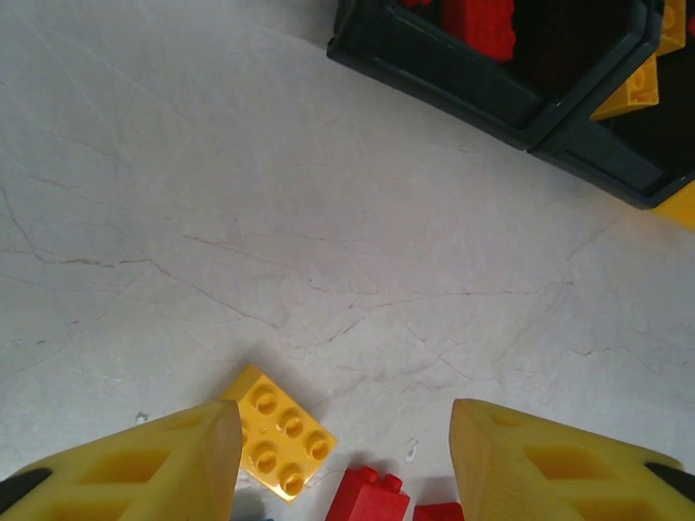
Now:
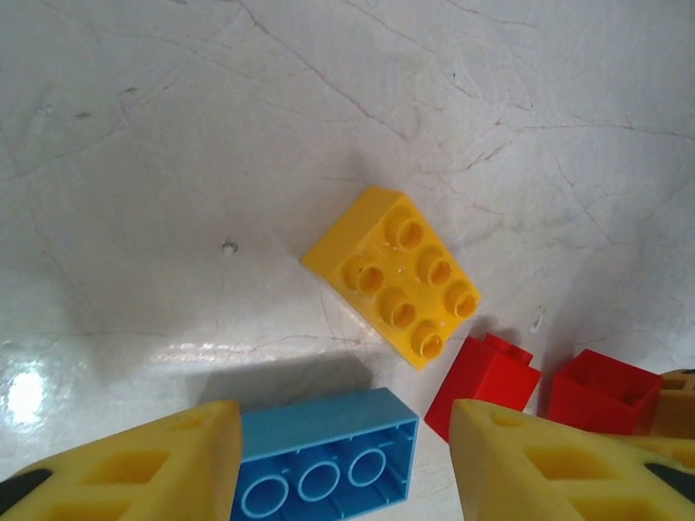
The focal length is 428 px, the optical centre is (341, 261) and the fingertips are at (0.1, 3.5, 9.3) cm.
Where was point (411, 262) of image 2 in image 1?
[271, 421]
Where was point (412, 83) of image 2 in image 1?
[277, 290]
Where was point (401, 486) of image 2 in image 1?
out of view
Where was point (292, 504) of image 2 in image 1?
out of view
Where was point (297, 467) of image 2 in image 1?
out of view
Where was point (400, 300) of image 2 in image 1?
[263, 451]
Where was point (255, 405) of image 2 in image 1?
out of view
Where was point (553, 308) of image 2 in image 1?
[424, 439]
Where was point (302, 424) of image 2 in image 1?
out of view
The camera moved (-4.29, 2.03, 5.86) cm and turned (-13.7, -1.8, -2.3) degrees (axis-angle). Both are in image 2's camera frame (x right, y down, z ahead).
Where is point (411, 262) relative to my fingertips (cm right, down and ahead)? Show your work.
In image 1: (271, 421)
Lens distortion: small
Without the rotation = (271, 421) rotated by (13.7, 1.8, 2.3) degrees = (284, 309)
Disparity in x = 284 - 411 = -127 px
Pixels from centre = 284 - 341 = -57 px
Depth = (focal length × move right - pixels from centre × move ahead) / disparity = (428 × (-4.29) - (-57) × 5.86) / (-127) = (-1836.12 - (-334.02)) / (-127) = -1502.1 / (-127) = 11.8 cm
Right of the camera = (x - centre x) × depth / focal length = (411 - 341) × 11.8 / 428 = 1.9 cm
Down from the camera = (y - centre y) × depth / focal length = (262 - 261) × 11.8 / 428 = 0.0 cm
Offset = (right, down, depth) - fingertips = (1.9, 0.0, 11.8) - (0.1, 3.5, 9.3) = (1.8, -3.5, 2.5) cm
Between the fingers? no
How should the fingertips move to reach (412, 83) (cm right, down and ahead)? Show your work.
In image 1: (277, 290)
Lens distortion: small
Without the rotation = (277, 290) rotated by (13.7, 1.8, 2.3) degrees = (291, 185)
Disparity in x = 291 - 412 = -121 px
Pixels from centre = 291 - 341 = -50 px
Depth = (focal length × move right - pixels from centre × move ahead) / disparity = (428 × (-4.29) - (-50) × 5.86) / (-121) = (-1836.12 - (-293)) / (-121) = -1543.12 / (-121) = 12.8 cm
Right of the camera = (x - centre x) × depth / focal length = (412 - 341) × 12.8 / 428 = 2.1 cm
Down from the camera = (y - centre y) × depth / focal length = (83 - 261) × 12.8 / 428 = -5.3 cm
Offset = (right, down, depth) - fingertips = (2.1, -5.3, 12.8) - (0.1, 3.5, 9.3) = (2.0, -8.8, 3.5) cm
Between the fingers? no
